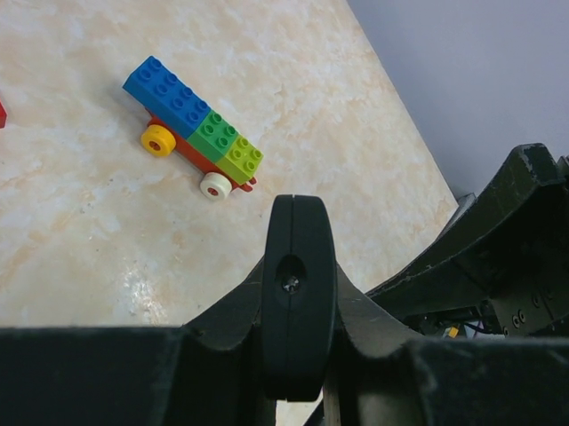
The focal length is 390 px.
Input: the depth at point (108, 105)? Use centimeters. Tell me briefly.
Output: The camera sees point (108, 105) at a depth of 33.4 centimeters.
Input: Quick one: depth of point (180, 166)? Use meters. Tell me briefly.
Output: From the viewpoint of this photo, point (180, 166) is 0.359 meters away.
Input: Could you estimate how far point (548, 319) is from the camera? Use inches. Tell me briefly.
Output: Point (548, 319) has a depth from the camera of 5.8 inches.
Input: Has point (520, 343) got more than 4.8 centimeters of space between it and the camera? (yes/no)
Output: No.
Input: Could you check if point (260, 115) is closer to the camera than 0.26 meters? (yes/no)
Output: No.
